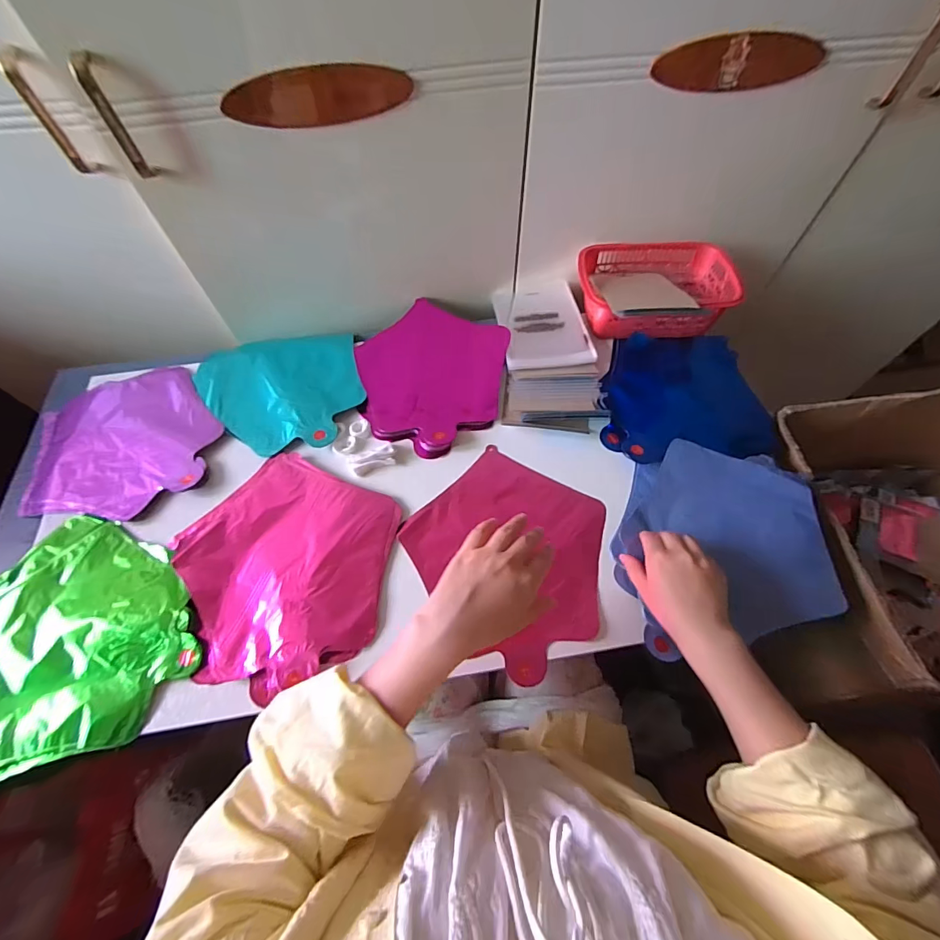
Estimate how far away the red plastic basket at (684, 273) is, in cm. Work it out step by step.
Opposite edges: (581, 291), (743, 288)
Real span ~ 24.1 cm
Apparent span = sqrt((743 - 581)**2 + (291 - 288)**2) = 162 px
Focal length ~ 430 px
Depth = focal length * real span / apparent span = 430 * 24.1 / 162 = 64.0 cm
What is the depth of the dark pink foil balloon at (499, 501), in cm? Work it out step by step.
Opposite edges: (455, 481), (598, 635)
Real span ~ 24.5 cm
Apparent span = sqrt((598 - 455)**2 + (635 - 481)**2) = 210 px
Depth = focal length * real span / apparent span = 430 * 24.5 / 210 = 50.2 cm
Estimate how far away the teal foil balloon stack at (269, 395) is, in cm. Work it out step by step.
Opposite edges: (205, 405), (360, 376)
Real span ~ 22.4 cm
Apparent span = sqrt((360 - 205)**2 + (405 - 376)**2) = 158 px
Depth = focal length * real span / apparent span = 430 * 22.4 / 158 = 61.0 cm
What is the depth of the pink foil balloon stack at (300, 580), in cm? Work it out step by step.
Opposite edges: (272, 457), (270, 700)
Real span ~ 27.0 cm
Apparent span = sqrt((272 - 270)**2 + (700 - 457)**2) = 243 px
Depth = focal length * real span / apparent span = 430 * 27.0 / 243 = 47.8 cm
